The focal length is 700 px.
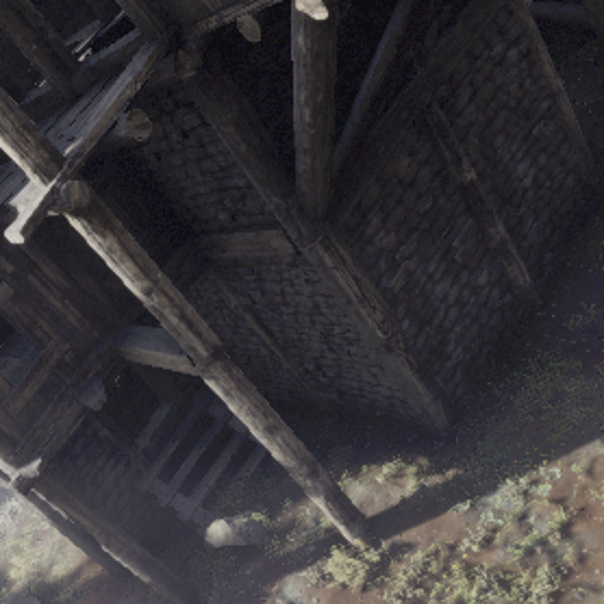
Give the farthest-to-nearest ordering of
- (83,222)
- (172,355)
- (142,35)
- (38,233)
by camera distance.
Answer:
(38,233) → (172,355) → (142,35) → (83,222)

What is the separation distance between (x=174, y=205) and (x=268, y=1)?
440 cm

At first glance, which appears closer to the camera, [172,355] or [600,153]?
[172,355]

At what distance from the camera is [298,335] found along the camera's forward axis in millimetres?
12273

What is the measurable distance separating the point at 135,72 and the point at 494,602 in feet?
25.8

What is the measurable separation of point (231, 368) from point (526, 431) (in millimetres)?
4759

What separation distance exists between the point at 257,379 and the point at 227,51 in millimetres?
7552

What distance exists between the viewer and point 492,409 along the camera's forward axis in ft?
38.7

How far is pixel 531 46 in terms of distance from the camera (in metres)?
12.5

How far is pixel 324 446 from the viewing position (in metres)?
13.4

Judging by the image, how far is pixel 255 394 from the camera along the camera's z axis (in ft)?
31.0

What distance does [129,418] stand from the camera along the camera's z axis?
1631cm

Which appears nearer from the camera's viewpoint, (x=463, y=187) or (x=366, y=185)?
(x=366, y=185)

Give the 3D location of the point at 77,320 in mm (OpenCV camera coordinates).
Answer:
(-3436, 264, 10363)

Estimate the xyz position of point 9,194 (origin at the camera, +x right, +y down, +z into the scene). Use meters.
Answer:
(-3.64, -1.34, 8.56)

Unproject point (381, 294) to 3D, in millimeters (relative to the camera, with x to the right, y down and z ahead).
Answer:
(1064, -28, 10716)

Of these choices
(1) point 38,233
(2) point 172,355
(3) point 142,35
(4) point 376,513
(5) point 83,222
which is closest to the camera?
(5) point 83,222

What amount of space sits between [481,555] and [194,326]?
5.14 m

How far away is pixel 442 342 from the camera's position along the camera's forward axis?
1160 centimetres

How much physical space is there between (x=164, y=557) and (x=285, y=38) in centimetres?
951

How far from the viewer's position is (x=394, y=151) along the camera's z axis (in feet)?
34.9

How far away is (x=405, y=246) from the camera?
10936 millimetres

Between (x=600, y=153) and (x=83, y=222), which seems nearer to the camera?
(x=83, y=222)
